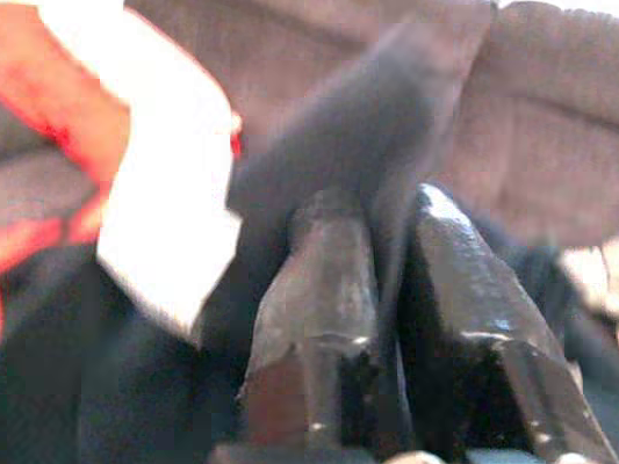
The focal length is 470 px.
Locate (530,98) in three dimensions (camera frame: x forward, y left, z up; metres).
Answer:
(0.816, -0.388, 0.236)

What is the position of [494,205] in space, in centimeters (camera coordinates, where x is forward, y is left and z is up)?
(83.4, -33.0, 4.7)

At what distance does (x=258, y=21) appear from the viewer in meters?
0.905

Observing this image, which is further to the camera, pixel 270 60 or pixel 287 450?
pixel 270 60

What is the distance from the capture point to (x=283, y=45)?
2.941 feet

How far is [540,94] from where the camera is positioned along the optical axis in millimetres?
810

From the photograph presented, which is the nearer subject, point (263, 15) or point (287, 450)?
point (287, 450)

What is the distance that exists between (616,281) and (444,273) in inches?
31.32

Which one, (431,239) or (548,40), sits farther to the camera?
(548,40)

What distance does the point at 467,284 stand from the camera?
61 millimetres

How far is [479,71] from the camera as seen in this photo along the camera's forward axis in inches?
33.18

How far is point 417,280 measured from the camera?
0.065 meters

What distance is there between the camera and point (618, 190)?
0.762 meters

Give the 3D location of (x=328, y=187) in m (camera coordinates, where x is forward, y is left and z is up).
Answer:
(0.091, -0.004, 0.009)

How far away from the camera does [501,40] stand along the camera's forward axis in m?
0.823

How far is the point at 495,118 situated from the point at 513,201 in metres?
0.151

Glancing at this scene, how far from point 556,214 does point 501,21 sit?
35.4 centimetres

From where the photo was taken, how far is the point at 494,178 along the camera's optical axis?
0.833m

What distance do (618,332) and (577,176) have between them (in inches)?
10.14

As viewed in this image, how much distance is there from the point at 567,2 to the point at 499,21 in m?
0.109

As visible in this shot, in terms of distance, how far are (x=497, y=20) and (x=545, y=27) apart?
0.080m
